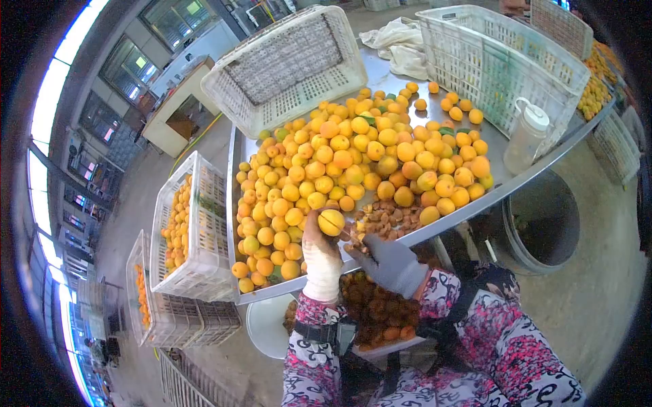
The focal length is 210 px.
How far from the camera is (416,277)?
0.885 feet

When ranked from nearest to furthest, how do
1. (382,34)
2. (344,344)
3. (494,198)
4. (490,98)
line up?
(344,344)
(494,198)
(490,98)
(382,34)

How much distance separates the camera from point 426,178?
0.409 m

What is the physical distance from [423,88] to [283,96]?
1.925 feet

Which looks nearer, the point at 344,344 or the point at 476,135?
the point at 344,344

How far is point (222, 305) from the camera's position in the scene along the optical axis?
33.57 inches

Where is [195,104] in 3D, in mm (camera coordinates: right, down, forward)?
(-1911, -1342, 2078)

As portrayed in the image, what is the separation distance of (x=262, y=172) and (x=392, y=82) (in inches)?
22.01

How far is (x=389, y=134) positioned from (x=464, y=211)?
0.793 ft

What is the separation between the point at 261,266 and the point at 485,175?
0.573 meters

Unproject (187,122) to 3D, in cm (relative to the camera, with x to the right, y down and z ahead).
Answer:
(-178.8, -98.0, 186.6)

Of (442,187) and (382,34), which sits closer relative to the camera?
(442,187)

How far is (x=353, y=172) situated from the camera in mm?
479

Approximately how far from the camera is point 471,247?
674 mm

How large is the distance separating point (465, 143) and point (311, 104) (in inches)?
21.88

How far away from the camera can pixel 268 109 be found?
81.4 cm

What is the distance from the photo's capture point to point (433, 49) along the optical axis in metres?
0.464

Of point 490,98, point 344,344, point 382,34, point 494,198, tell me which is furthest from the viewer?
point 382,34

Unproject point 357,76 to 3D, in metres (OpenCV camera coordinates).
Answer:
(0.078, -0.489, 0.684)

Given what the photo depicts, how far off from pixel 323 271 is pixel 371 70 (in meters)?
0.815

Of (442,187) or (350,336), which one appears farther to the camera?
(442,187)

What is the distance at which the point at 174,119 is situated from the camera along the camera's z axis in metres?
1.750

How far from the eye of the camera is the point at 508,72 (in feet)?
0.934
